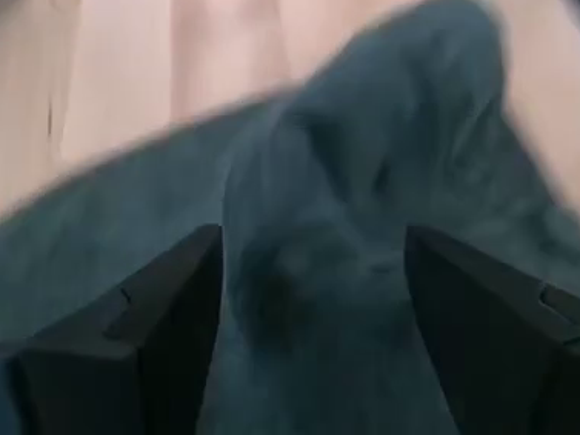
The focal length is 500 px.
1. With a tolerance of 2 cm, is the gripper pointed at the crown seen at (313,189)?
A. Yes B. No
A
